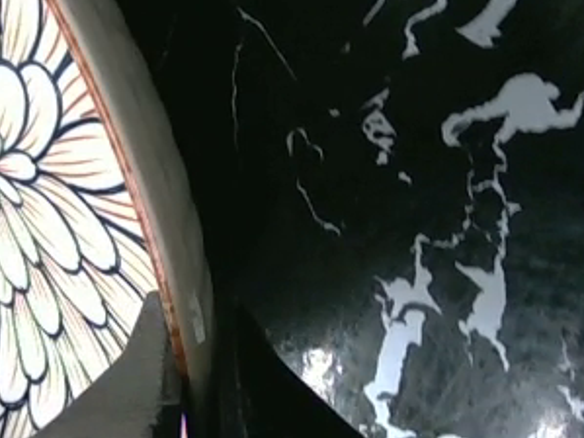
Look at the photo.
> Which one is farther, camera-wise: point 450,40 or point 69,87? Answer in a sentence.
I think point 69,87.
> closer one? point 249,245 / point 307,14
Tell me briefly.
Closer: point 307,14
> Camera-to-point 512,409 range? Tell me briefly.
Around 15.3 centimeters.
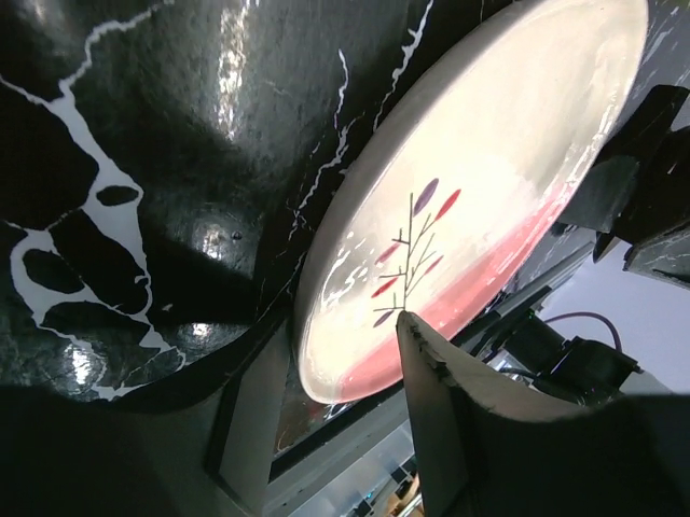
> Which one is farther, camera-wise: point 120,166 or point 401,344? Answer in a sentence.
I think point 401,344.
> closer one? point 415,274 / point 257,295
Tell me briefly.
Closer: point 257,295
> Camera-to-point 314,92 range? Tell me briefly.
Around 9.6 centimeters.
